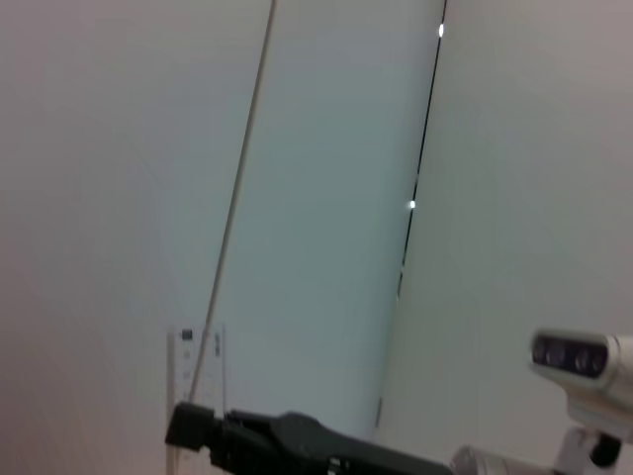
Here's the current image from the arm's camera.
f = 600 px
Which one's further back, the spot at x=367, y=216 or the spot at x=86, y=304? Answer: The spot at x=367, y=216
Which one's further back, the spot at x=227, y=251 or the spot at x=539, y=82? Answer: The spot at x=539, y=82
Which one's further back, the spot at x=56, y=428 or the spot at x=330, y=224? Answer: The spot at x=330, y=224
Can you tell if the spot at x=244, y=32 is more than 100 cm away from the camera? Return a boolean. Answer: False
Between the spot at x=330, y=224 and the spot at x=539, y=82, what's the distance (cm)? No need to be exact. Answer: 38 cm
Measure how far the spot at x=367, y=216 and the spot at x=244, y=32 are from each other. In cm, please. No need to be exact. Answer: 30 cm
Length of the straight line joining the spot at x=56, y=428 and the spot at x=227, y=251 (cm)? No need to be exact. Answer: 20 cm
